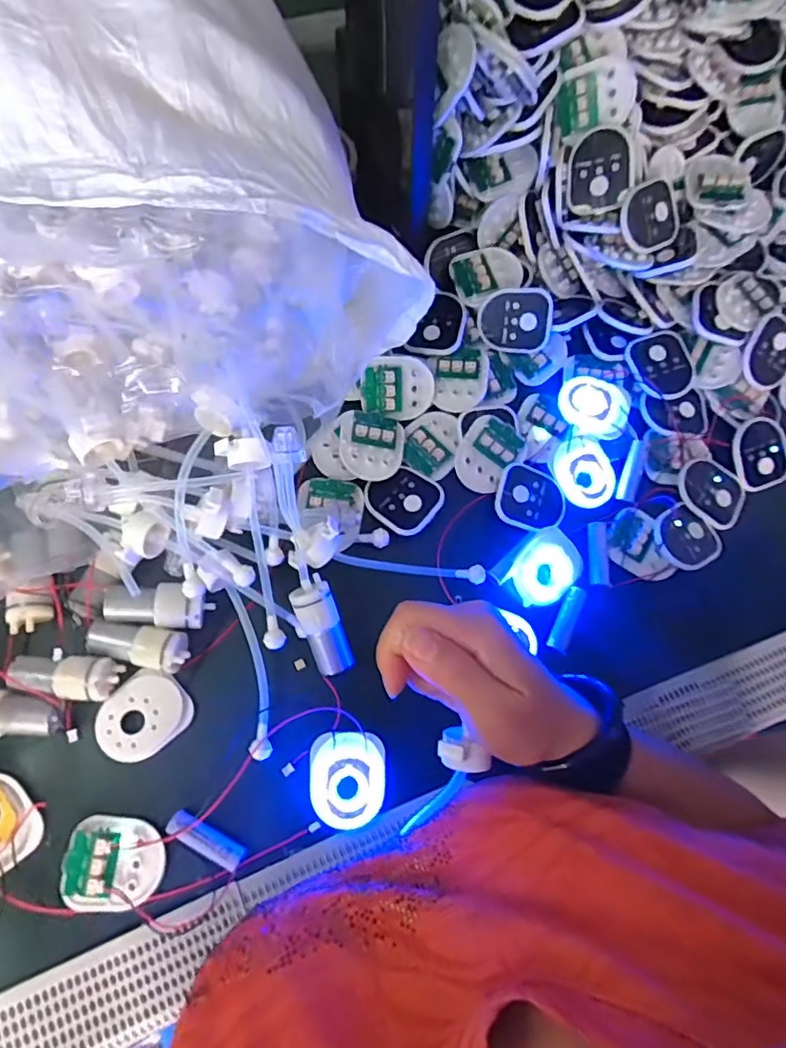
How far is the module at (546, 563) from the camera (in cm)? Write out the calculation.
Endpoints: (572, 543), (519, 597)
Physical size: about 5.7 cm
Size in the image = sqrt((572 - 519)^2 + (597 - 543)^2) = 76 px
Focal length: about 560 px
Distance from the camera = focal length * physical size / size in the image = 560 * 5.7 / 76 = 42.0 cm
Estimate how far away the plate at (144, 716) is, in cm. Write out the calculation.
Endpoints: (103, 753), (179, 683)
Physical size: about 6.8 cm
Size in the image = sqrt((179 - 103)^2 + (753 - 683)^2) = 103 px
Distance from the camera = focal length * physical size / size in the image = 560 * 6.8 / 103 = 37.0 cm
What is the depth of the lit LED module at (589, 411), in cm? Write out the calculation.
Endpoints: (558, 407), (630, 407)
Physical size: about 5.8 cm
Size in the image = 630 - 558 = 72 px
Distance from the camera = focal length * physical size / size in the image = 560 * 5.8 / 72 = 45.1 cm
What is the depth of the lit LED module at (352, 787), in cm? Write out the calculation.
Endpoints: (348, 731), (348, 832)
Physical size: about 6.6 cm
Size in the image = 832 - 731 = 101 px
Distance from the camera = focal length * physical size / size in the image = 560 * 6.6 / 101 = 36.6 cm
